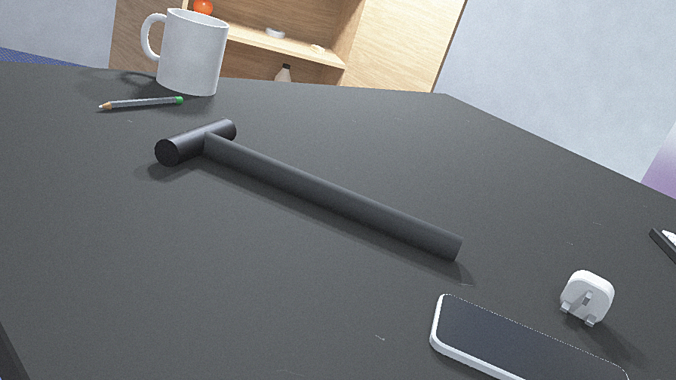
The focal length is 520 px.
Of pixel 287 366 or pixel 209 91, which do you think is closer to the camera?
pixel 287 366

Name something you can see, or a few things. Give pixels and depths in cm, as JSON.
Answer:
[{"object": "hammer", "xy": [303, 185], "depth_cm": 49.9}, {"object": "plug", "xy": [587, 297], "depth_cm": 43.6}, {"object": "pencil", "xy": [142, 103], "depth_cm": 60.0}, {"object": "phone", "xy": [510, 347], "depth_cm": 37.4}]

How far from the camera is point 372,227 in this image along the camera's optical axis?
1.620 ft

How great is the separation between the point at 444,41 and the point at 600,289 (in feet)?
3.903

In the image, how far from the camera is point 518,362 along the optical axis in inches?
14.18

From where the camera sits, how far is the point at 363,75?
1757 mm

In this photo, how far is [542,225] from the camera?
653 mm

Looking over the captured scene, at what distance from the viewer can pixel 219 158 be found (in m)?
0.518

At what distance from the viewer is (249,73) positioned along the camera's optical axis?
202.7cm

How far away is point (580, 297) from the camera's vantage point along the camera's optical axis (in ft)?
1.494

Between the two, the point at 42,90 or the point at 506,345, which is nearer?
the point at 506,345

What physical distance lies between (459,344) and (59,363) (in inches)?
9.59

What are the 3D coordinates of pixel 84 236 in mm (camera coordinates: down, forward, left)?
(32, 356, 173)

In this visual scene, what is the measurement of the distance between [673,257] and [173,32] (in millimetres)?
709

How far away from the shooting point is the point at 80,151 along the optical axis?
46.5 cm

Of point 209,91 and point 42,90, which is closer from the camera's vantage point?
point 42,90

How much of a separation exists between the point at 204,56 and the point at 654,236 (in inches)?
26.21

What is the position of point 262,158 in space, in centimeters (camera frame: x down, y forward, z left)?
(-3.1, 51.1, 7.4)
